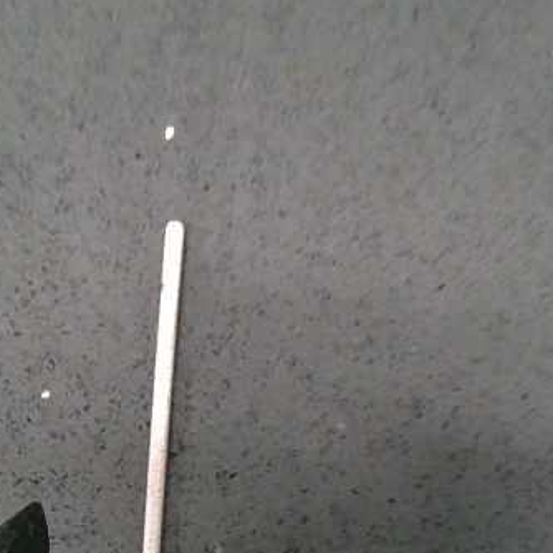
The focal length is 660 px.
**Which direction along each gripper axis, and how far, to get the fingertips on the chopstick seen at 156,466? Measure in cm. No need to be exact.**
left by 4 centimeters / down by 8 centimeters / forward by 11 centimeters

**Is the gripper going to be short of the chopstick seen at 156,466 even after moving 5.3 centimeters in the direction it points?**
yes

